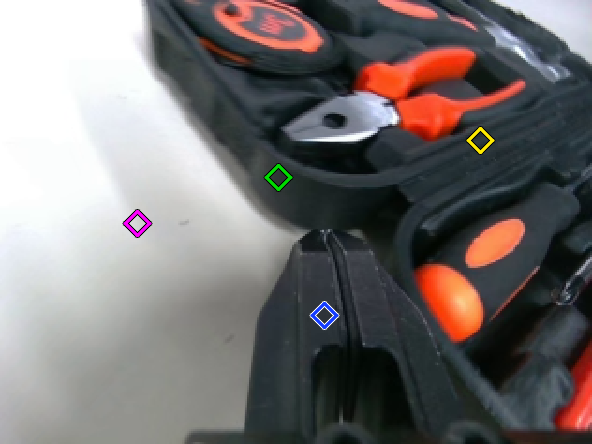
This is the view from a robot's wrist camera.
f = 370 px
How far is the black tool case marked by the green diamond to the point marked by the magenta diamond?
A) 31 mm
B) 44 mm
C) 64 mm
B
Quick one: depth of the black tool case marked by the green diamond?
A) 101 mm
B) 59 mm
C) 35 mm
A
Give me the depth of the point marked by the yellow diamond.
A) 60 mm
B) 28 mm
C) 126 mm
C
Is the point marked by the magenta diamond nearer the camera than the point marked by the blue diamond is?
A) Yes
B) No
B
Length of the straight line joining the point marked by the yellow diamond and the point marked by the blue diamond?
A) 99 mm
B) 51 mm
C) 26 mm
A
